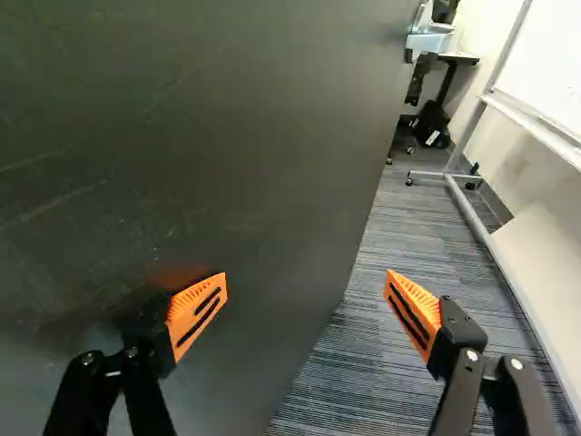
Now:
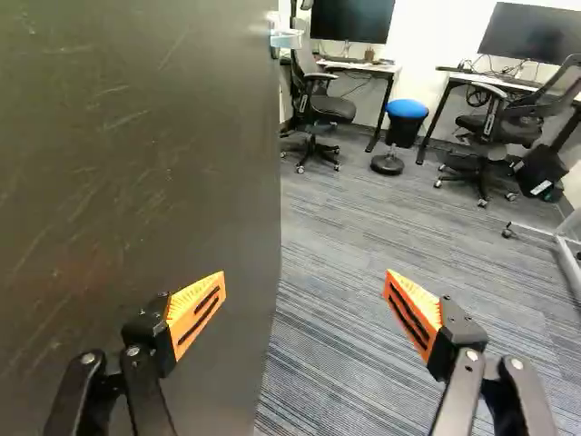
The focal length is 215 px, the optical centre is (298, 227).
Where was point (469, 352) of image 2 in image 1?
on the gripper
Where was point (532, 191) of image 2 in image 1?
[427, 142]
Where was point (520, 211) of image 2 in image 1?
[419, 160]
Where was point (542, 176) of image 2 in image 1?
[432, 128]
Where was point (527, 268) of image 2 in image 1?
[427, 205]
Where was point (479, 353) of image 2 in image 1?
on the gripper
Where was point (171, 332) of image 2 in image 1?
on the gripper
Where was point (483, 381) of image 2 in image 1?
on the gripper
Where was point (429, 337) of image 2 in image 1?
on the gripper
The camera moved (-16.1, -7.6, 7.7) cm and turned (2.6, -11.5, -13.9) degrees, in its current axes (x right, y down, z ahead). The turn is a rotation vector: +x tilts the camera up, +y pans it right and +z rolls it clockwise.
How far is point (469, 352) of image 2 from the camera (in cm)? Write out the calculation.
Match in image 1: it moves with the camera, so can't triangulate
Depth by eye ~ 10.3 cm
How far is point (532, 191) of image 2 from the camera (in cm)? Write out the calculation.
Match in image 1: (427, 142)
Lens distortion: too large to triangulate
Depth by eye ~ 185.9 cm
